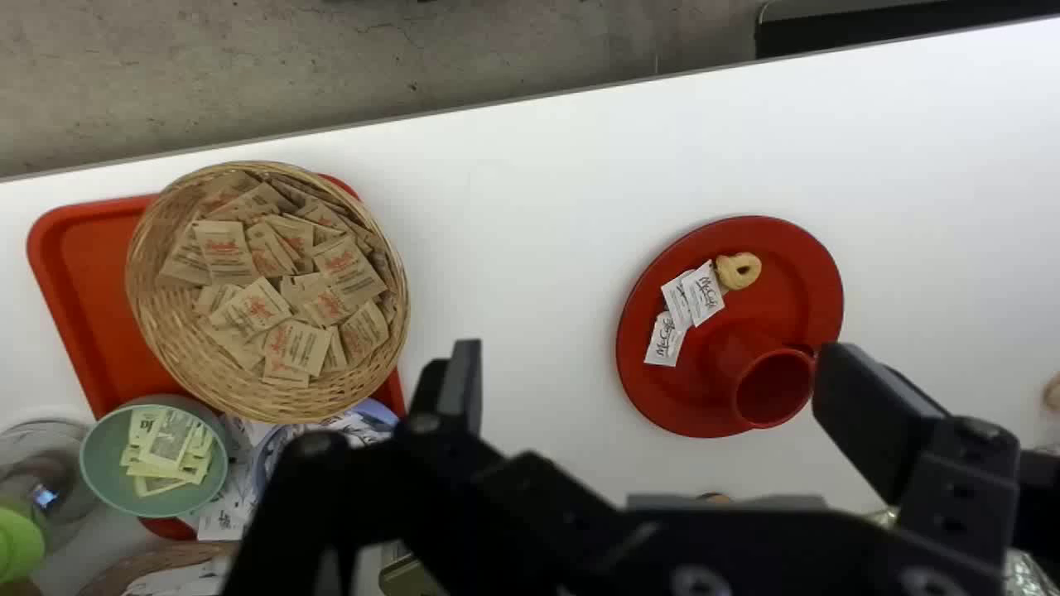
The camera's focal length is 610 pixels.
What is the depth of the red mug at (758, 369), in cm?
65.8
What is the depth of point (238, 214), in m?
0.493
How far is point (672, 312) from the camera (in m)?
0.644
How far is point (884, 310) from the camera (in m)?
0.699
